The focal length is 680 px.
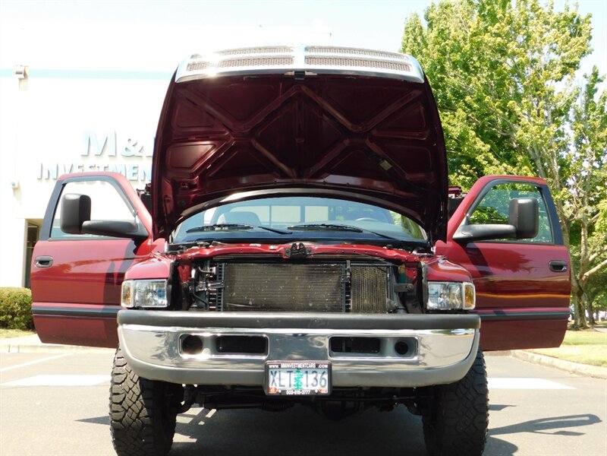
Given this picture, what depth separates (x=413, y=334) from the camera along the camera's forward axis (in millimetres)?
3439

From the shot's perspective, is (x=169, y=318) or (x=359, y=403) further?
(x=359, y=403)

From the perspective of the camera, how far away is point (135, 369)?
355 centimetres

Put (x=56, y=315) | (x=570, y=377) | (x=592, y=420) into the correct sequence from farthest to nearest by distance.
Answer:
(x=570, y=377), (x=592, y=420), (x=56, y=315)

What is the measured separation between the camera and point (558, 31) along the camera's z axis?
690 inches

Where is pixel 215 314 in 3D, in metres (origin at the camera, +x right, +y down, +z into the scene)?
(-0.45, 0.44, 3.45)

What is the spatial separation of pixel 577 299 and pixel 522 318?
55.8 ft

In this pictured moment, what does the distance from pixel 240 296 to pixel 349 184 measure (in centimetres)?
153

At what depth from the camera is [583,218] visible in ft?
62.5

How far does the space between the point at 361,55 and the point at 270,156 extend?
3.66 ft

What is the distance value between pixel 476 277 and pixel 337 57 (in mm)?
2032

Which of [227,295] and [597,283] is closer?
[227,295]

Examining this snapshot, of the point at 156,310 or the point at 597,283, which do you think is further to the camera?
the point at 597,283

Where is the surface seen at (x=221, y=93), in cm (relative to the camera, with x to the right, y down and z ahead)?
(-52, -87, 435)

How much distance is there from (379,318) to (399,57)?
1.66 meters

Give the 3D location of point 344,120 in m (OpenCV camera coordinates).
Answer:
(0.28, -0.73, 4.59)

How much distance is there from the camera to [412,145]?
4637 millimetres

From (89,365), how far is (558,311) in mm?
7405

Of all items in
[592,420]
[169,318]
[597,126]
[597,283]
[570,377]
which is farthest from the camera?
[597,283]

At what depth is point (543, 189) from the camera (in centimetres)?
567

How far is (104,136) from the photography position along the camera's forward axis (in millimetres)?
20719

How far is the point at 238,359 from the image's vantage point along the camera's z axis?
3.42 meters

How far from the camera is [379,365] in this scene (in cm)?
343
